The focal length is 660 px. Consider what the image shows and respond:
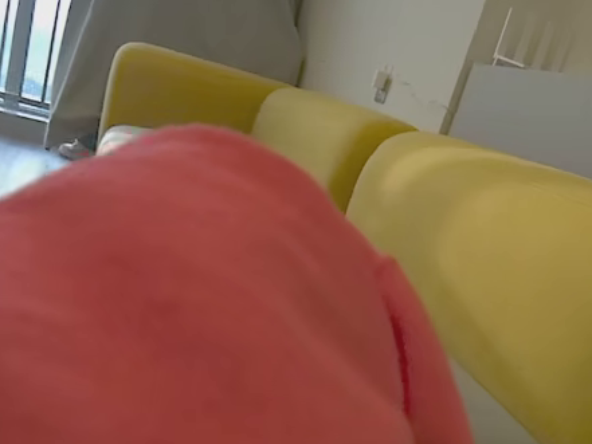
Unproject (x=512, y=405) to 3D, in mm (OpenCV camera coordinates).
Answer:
(311, 267, 975)

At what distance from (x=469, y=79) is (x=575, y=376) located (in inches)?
49.24

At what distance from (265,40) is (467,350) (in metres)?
2.771

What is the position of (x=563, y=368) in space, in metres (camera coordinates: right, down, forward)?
(0.359, 0.199, 0.916)

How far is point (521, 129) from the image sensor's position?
1.674m

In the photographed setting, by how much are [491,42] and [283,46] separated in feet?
5.759

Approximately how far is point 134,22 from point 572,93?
96.71 inches

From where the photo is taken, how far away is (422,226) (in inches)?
53.98

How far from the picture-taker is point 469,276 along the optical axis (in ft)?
3.845

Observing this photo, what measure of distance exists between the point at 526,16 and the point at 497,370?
1.345 m

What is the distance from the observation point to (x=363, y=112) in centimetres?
201.1

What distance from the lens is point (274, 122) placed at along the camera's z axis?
2605 millimetres

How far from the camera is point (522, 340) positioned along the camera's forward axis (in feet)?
3.313

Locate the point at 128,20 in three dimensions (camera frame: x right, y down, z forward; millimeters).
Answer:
(-849, -1012, 3381)

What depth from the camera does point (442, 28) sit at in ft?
7.209

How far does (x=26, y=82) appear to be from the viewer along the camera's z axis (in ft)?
12.047

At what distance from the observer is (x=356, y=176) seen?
1.856m
